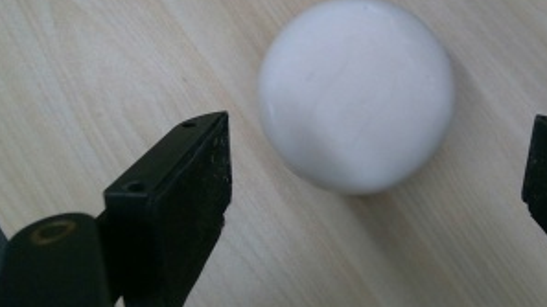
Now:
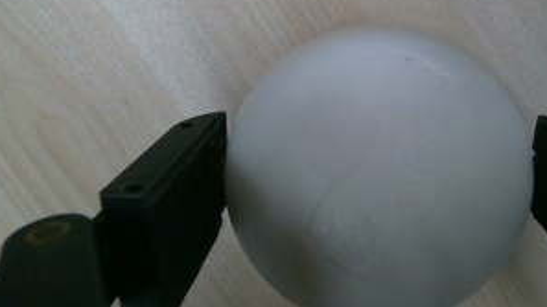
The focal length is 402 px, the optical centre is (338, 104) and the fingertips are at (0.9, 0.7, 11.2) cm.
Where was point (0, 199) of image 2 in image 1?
[90, 156]
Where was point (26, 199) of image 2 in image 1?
[108, 155]
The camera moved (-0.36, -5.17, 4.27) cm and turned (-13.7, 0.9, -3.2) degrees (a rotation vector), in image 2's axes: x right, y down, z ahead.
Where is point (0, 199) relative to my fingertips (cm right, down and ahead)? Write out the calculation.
Match in image 1: (90, 156)
Lens distortion: small
Corrected for the turn = (90, 156) rotated by (13.7, -0.9, 3.2) degrees = (81, 45)
Parallax in y = 45 - 199 = -154 px
Pixels from centre = 45 - 104 = -59 px
Depth = (focal length · move down - pixels from centre · move ahead) / parallax = (402 · (-5.17) - (-59) · 4.27) / (-154) = (-2078.34 - (-251.93)) / (-154) = -1826.41 / (-154) = 11.9 cm
Right of the camera = (x - centre x) · depth / focal length = (0 - 338) · 11.9 / 402 = -10.0 cm
Down from the camera = (y - centre y) · depth / focal length = (199 - 104) · 11.9 / 402 = 2.8 cm
From the fingertips = (right, down, depth) - fingertips = (-10.0, 2.8, 11.9) - (0.9, 0.7, 11.2) = (-10.9, 2.1, 0.7) cm
If I closed now, would that point be between the fingertips? no
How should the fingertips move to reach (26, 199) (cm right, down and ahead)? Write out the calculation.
Match in image 1: (108, 155)
Lens distortion: small
Corrected for the turn = (108, 155) rotated by (13.7, -0.9, 3.2) degrees = (99, 45)
Parallax in y = 45 - 199 = -154 px
Pixels from centre = 45 - 104 = -59 px
Depth = (focal length · move down - pixels from centre · move ahead) / parallax = (402 · (-5.17) - (-59) · 4.27) / (-154) = (-2078.34 - (-251.93)) / (-154) = -1826.41 / (-154) = 11.9 cm
Right of the camera = (x - centre x) · depth / focal length = (26 - 338) · 11.9 / 402 = -9.2 cm
Down from the camera = (y - centre y) · depth / focal length = (199 - 104) · 11.9 / 402 = 2.8 cm
From the fingertips = (right, down, depth) - fingertips = (-9.2, 2.8, 11.9) - (0.9, 0.7, 11.2) = (-10.1, 2.1, 0.7) cm
If I closed now, would that point be between the fingertips? no
